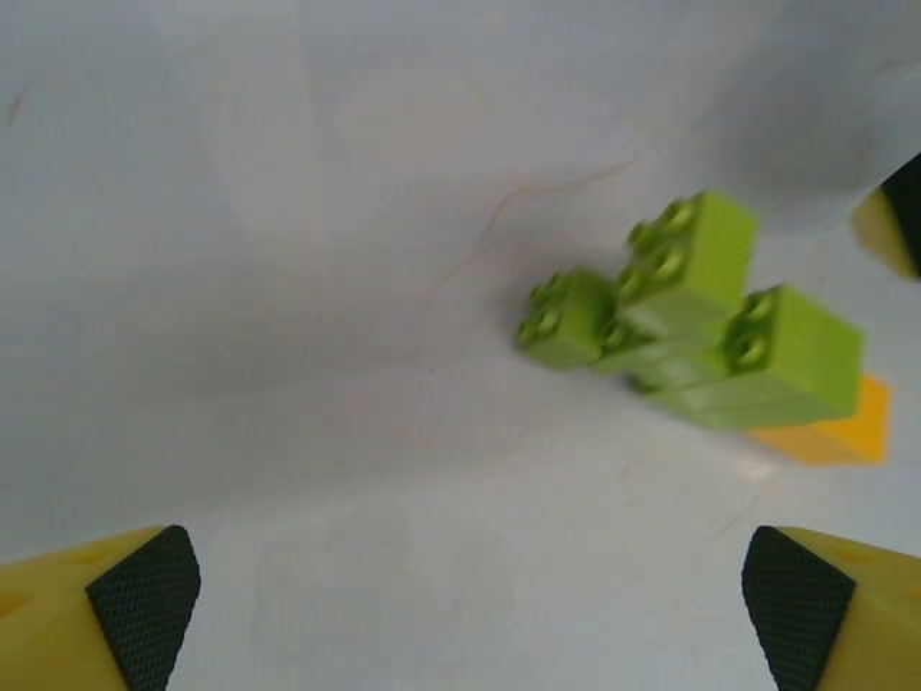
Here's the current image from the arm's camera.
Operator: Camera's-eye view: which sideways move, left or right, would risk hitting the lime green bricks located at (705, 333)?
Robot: right
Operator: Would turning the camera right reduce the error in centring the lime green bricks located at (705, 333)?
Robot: yes
